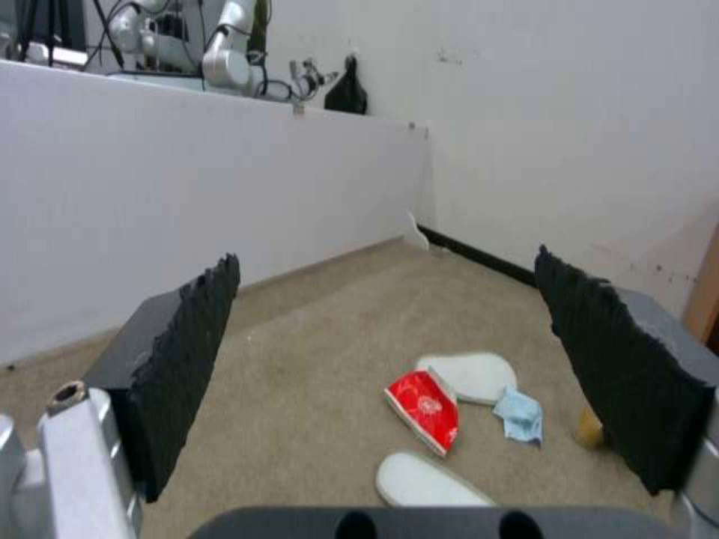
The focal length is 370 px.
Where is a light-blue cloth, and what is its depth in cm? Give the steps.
Location: (520, 412)
Edge pixels: (511, 437), (530, 398)
Span in pixels = sqrt((530 - 511)**2 + (437 - 398)**2) = 43 px
Physical span ~ 8.8 cm
Depth = focal length * physical span / span in pixels = 370 * 8.8 / 43 = 75.7 cm
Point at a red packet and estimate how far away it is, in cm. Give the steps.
Location: (420, 395)
Edge pixels: (410, 426), (450, 388)
Span in pixels = sqrt((450 - 410)**2 + (426 - 388)**2) = 55 px
Physical span ~ 10.6 cm
Depth = focal length * physical span / span in pixels = 370 * 10.6 / 55 = 71.3 cm
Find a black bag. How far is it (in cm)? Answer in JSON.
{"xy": [348, 96], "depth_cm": 195.1}
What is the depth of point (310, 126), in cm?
112.8
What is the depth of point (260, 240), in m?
1.066
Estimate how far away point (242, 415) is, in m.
0.693
